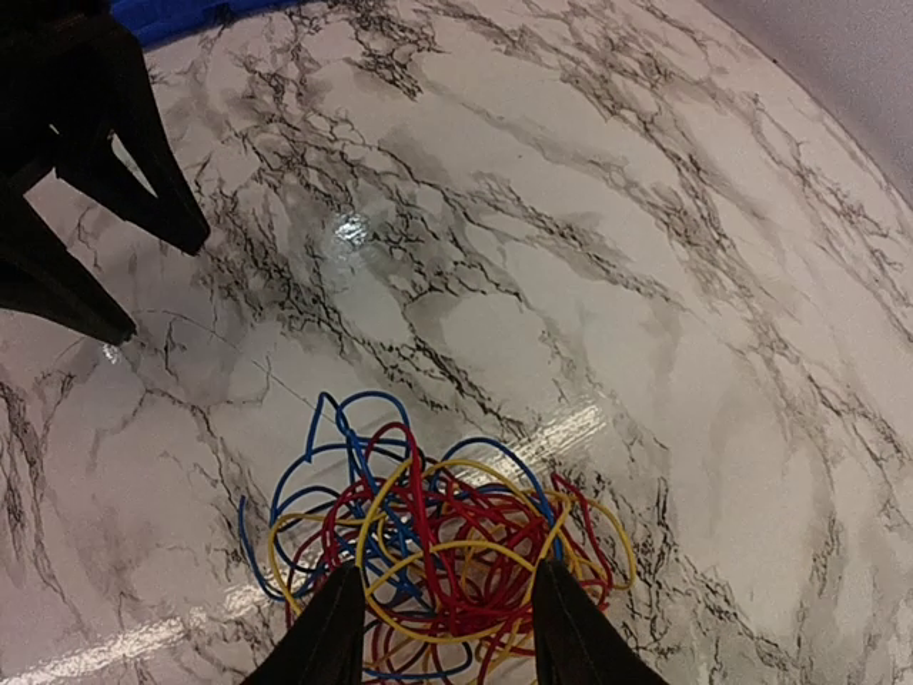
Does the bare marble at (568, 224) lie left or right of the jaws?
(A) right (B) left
(A)
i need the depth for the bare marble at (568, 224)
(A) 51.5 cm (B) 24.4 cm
(B)
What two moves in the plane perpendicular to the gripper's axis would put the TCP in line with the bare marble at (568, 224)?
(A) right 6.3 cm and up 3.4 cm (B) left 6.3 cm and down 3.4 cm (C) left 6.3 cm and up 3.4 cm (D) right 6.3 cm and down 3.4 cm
(A)
